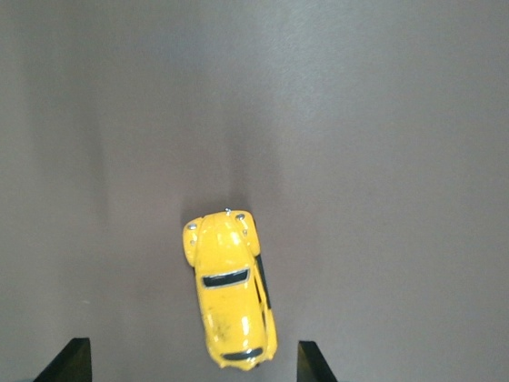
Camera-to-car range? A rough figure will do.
21 centimetres

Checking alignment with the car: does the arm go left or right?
Right

